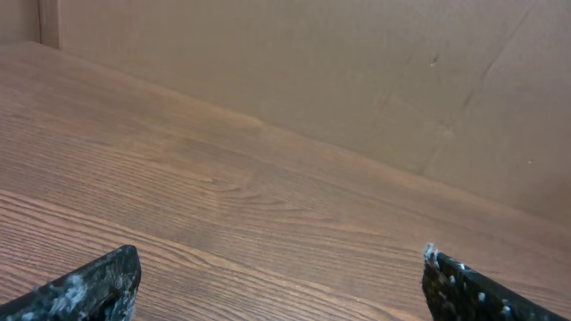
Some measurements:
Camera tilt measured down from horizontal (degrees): 29
